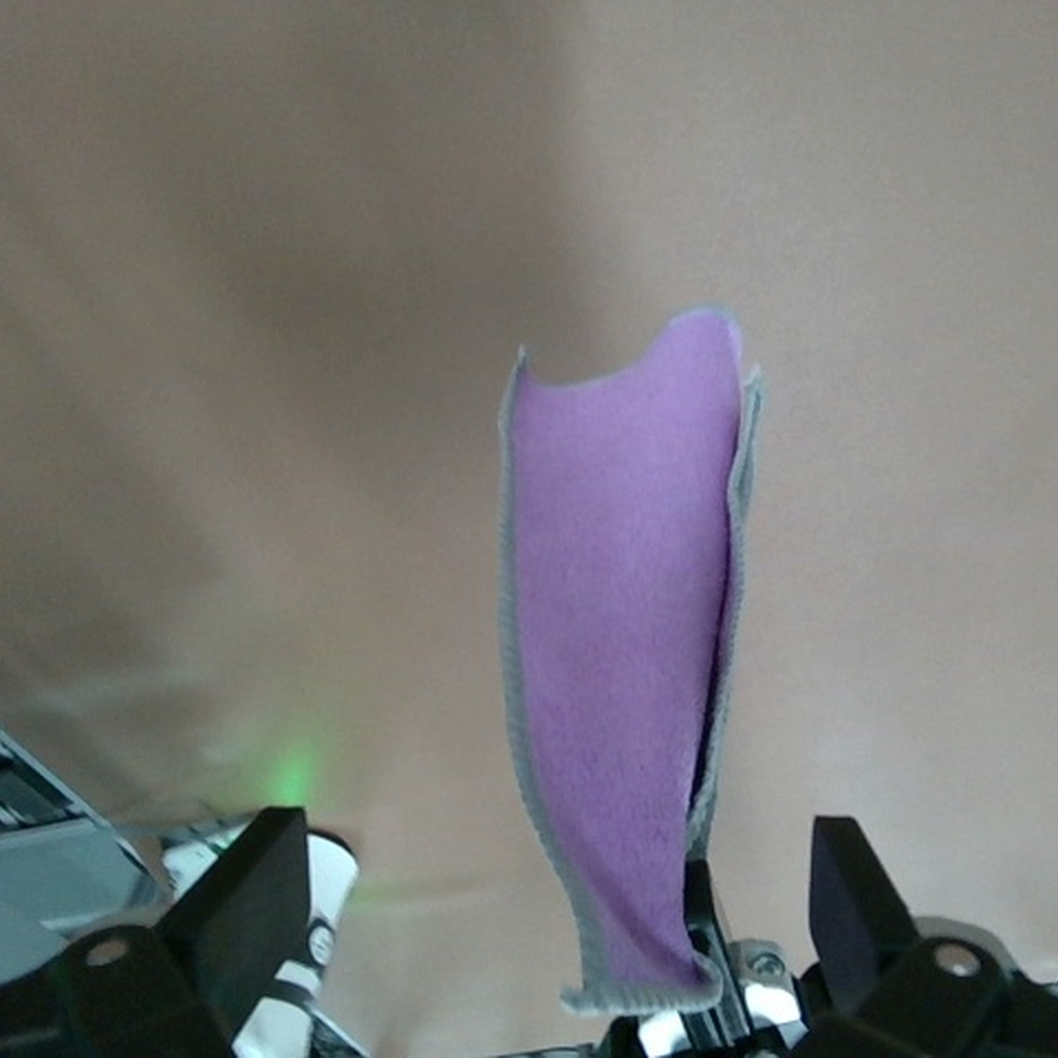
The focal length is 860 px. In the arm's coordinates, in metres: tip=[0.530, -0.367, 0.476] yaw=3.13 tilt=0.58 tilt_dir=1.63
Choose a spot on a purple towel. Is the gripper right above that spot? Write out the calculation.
Purple towel: at (620, 728)
Going straight down, the gripper lands at: (560, 657)
Offset right in the image ≈ 0.014 m
Offset up in the image ≈ -0.014 m
Image right, in the arm's axes = (cos(yaw), sin(yaw)) = (cos(3.13), sin(3.13)) = (-1.000, 0.012)
Image up, in the arm's axes = (-sin(yaw), cos(yaw)) = (-0.012, -1.000)
Move = offset right × image right + offset up × image up = 0.014 × (-1.000, 0.012) + (-0.014) × (-0.012, -1.000) = (-0.014, 0.014) m
Target = tip + move = (0.530, -0.367) + (-0.014, 0.014) = (0.516, -0.353) m
Length of the move = √((-0.014)² + 0.014²) = 0.01980 m
Lined up (within 0.02 m)? 0.01980 < 0.02, so yes
